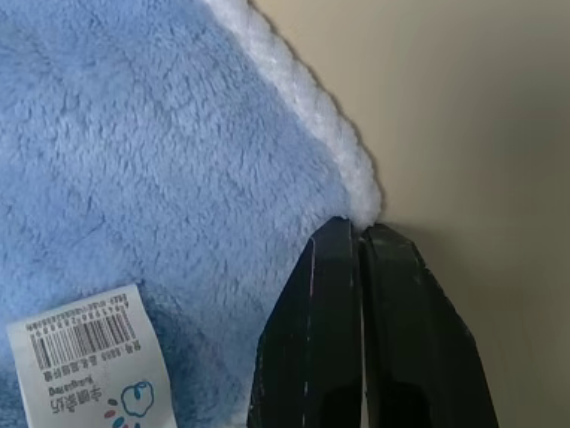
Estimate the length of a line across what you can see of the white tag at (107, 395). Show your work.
Real size ≈ 2.7 cm
Endpoints: (28, 419), (168, 377)
Apparent size = √((168 − 28)² + (419 − 377)²) = 146 px
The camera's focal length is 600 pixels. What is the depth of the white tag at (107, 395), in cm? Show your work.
Distance = focal length × real size ÷ apparent size = 600 × 2.7 ÷ 146 = 11.1 cm
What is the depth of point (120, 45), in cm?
12.8
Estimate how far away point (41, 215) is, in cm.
12.5
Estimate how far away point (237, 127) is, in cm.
12.7
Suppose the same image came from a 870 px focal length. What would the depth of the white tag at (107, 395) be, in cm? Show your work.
Distance = focal length × real size ÷ apparent size = 870 × 2.7 ÷ 146 = 16.1 cm
